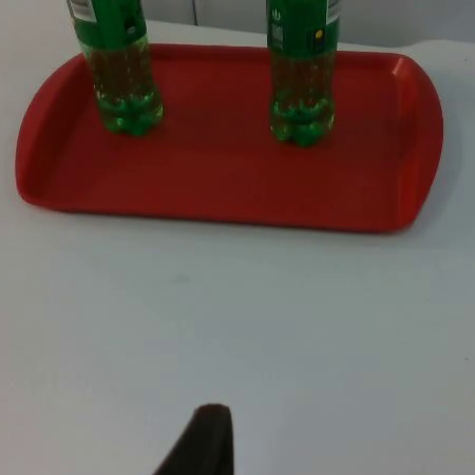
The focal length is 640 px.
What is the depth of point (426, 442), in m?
0.411
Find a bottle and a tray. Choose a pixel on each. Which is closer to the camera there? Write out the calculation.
Bottle: pixel (110, 26), depth ≈ 53.5 cm
Tray: pixel (211, 164), depth ≈ 59.4 cm
Compare the depths: 53.5 < 59.4
Closer: bottle
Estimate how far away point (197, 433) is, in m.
0.102
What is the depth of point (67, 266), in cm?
52.2
